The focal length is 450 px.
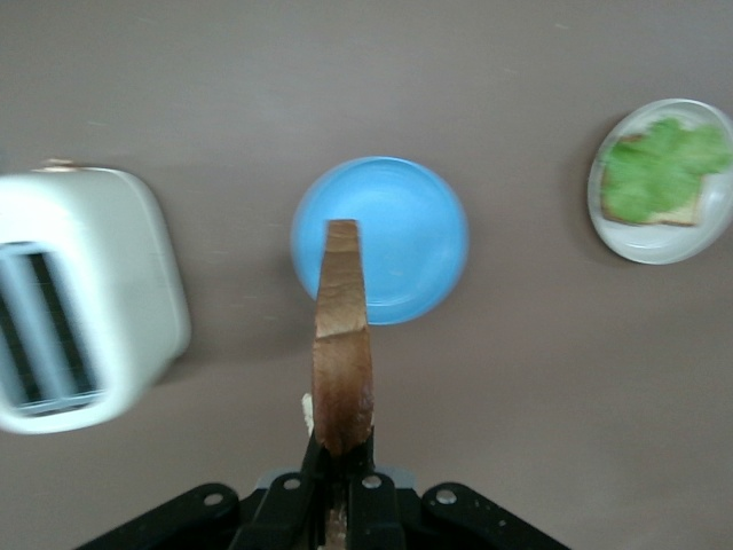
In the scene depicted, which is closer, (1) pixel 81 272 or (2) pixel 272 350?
(1) pixel 81 272

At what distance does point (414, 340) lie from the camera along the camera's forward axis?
57.9cm

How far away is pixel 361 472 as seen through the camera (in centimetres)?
12.4

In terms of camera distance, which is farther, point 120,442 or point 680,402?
point 680,402

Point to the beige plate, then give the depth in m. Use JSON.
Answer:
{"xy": [649, 242], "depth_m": 0.569}

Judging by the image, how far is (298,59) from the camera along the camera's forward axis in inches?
18.97

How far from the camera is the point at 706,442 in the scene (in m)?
0.673

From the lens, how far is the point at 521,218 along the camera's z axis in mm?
554

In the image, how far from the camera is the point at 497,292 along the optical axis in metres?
0.575

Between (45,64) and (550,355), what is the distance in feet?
2.249

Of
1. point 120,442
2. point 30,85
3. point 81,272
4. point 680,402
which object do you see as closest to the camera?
point 81,272

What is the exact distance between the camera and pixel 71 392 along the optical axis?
0.385 meters

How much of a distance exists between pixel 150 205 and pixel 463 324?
402 millimetres

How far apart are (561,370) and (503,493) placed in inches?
8.13

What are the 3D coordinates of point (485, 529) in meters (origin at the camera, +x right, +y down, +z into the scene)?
(0.025, 0.055, 0.096)

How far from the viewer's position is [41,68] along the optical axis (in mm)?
456

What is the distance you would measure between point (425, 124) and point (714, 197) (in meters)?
0.383

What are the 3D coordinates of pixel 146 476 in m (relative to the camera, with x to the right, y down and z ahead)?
(-0.297, 0.261, 0.583)
